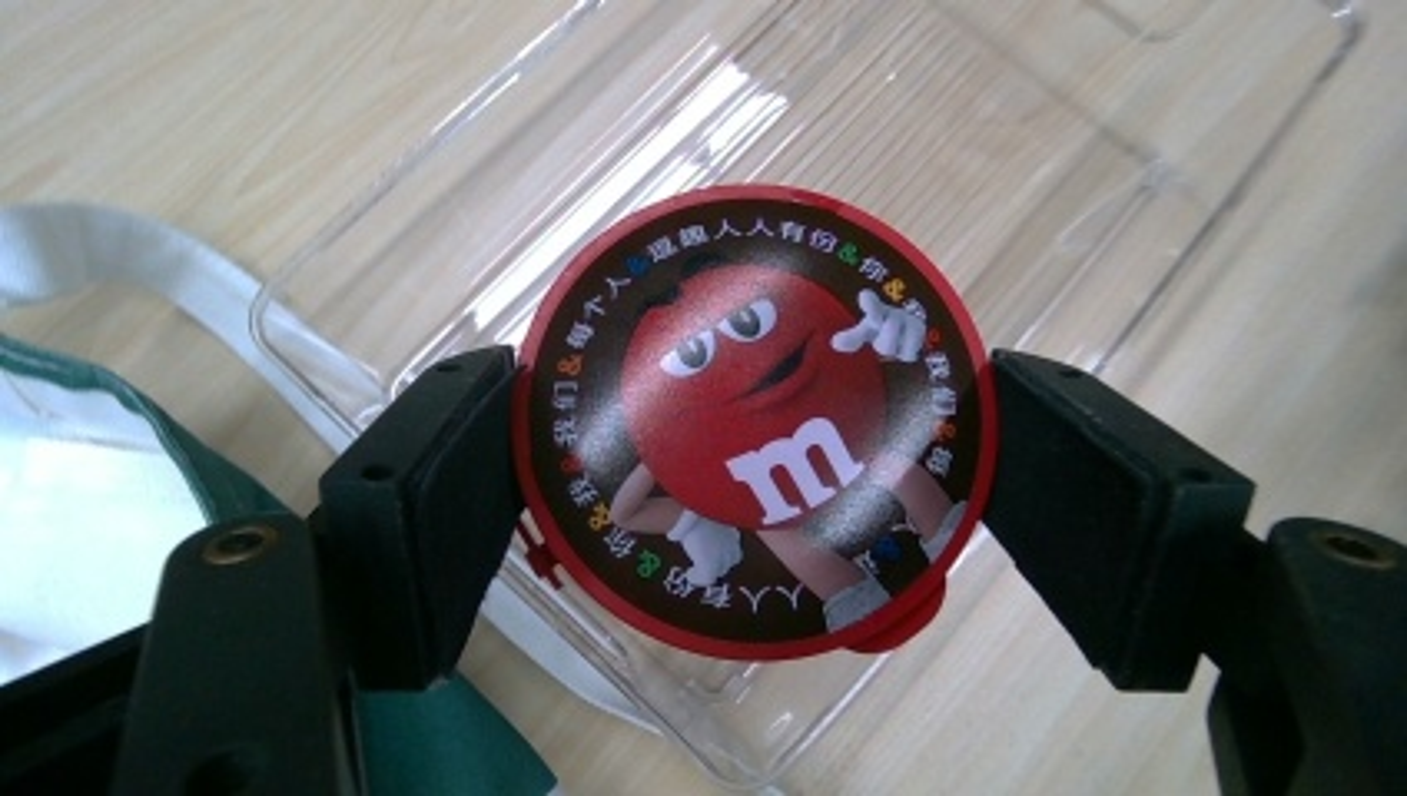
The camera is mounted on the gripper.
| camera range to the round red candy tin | 9.0 centimeters |
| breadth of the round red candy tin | 6.2 centimeters |
